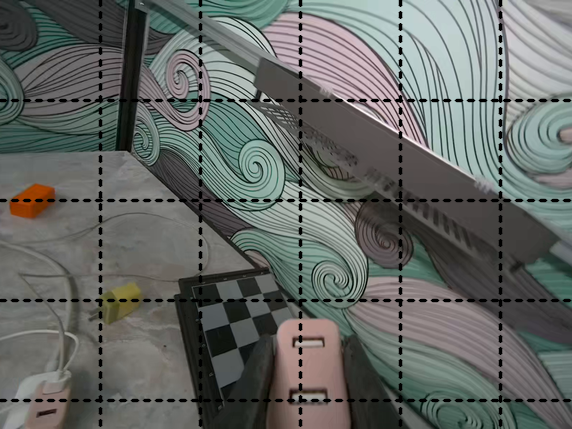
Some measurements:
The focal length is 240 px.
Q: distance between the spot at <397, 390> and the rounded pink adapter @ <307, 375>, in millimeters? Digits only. 534
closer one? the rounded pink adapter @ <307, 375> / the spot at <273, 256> rounded pink adapter @ <307, 375>
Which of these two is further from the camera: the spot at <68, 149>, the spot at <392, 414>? spot at <68, 149>
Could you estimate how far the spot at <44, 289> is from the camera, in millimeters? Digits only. 394
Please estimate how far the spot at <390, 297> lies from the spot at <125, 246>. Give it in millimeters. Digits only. 538
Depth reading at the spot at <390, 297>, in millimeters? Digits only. 477
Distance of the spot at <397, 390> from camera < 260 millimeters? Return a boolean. False
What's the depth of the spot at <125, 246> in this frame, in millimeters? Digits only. 503
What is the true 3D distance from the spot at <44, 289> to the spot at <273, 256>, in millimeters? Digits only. 393
